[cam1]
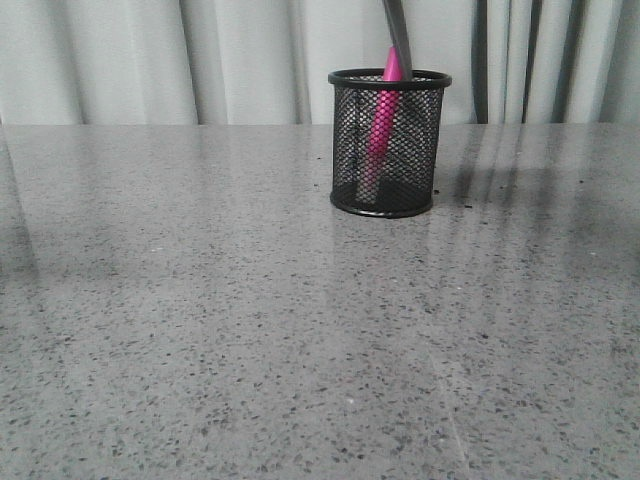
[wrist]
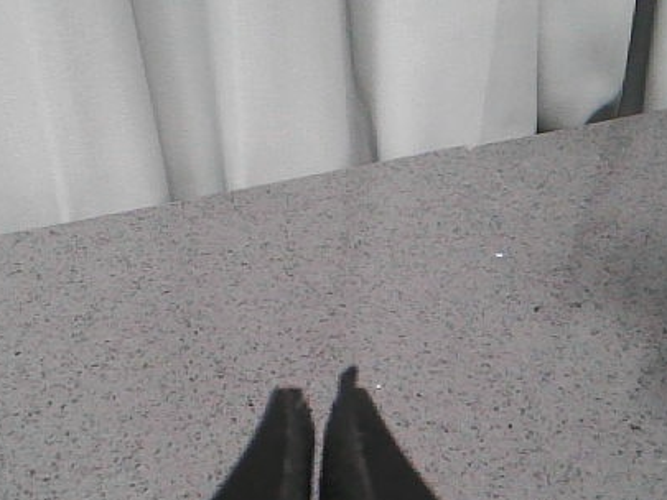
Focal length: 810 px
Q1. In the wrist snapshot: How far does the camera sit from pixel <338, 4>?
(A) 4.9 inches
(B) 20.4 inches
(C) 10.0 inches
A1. B

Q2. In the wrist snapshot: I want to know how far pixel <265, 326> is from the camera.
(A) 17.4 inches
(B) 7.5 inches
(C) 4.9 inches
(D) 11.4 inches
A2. A

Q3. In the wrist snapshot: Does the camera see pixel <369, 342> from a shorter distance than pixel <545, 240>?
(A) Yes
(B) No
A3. A

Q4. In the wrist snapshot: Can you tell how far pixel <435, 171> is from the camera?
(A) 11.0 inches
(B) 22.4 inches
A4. B

